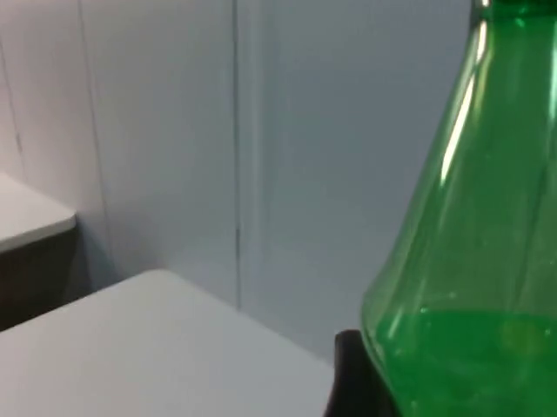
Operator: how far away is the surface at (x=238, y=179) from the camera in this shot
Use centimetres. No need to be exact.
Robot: The camera is 76 cm from the surface at (x=238, y=179).
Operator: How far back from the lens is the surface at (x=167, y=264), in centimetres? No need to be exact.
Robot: Around 97 cm.
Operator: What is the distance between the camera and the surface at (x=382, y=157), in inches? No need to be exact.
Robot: Roughly 23 in from the viewpoint.
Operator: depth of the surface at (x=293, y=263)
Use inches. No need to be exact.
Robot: It's roughly 29 in from the lens.
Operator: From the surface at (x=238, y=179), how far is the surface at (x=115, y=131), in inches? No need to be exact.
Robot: Around 13 in, point to point.
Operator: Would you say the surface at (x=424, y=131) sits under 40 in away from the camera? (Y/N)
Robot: Y.
